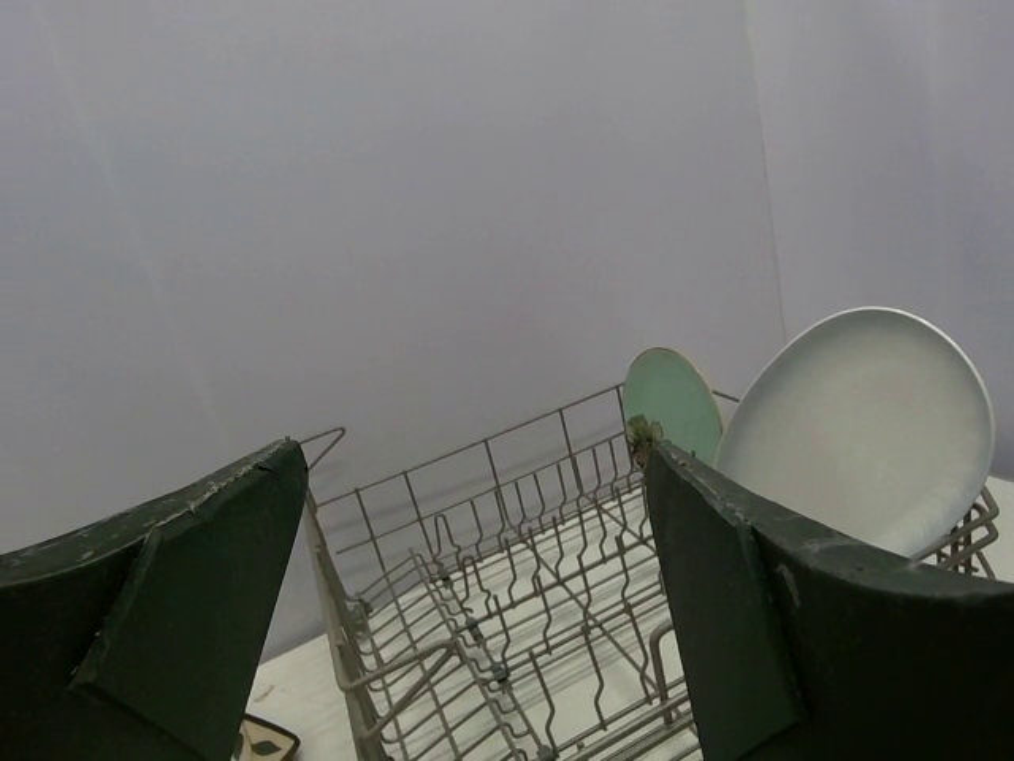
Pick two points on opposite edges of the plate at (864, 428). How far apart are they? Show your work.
Physical size ≈ 19.0 cm
Edge pixels: (766, 369), (984, 478)
Apparent size = √((984 − 766)² + (478 − 369)²) = 244 px
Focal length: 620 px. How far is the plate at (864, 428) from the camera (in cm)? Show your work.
Depth = focal length × physical size ÷ apparent size = 620 × 19.0 ÷ 244 = 48.3 cm
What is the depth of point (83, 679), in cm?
7.2
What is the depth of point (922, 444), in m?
0.455
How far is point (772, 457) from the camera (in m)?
0.586
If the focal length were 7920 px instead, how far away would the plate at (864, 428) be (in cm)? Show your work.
Depth = focal length × physical size ÷ apparent size = 7920 × 19.0 ÷ 244 = 616.7 cm
